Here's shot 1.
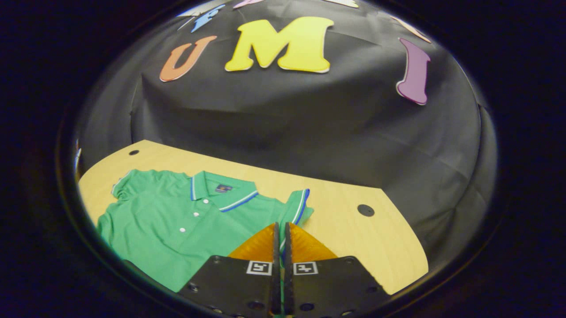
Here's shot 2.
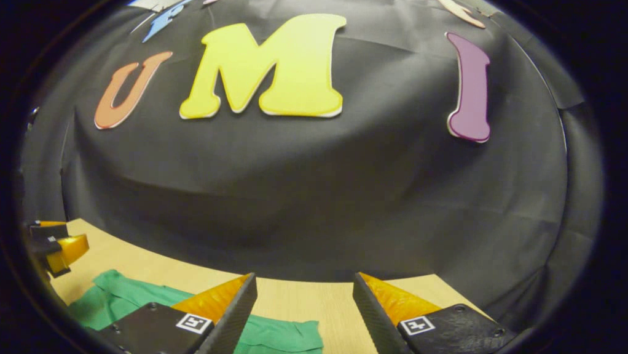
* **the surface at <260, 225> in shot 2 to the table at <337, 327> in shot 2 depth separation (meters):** 0.124
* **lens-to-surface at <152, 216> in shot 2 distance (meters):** 0.327
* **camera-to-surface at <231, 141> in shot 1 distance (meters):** 0.456
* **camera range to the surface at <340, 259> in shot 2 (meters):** 0.346
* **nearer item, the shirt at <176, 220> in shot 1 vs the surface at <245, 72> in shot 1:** shirt at <176, 220> in shot 1
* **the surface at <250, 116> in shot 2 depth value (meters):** 0.318
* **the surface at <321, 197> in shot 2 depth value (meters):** 0.330
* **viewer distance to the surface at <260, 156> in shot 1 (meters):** 0.464
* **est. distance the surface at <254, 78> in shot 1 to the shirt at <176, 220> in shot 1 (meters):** 0.457
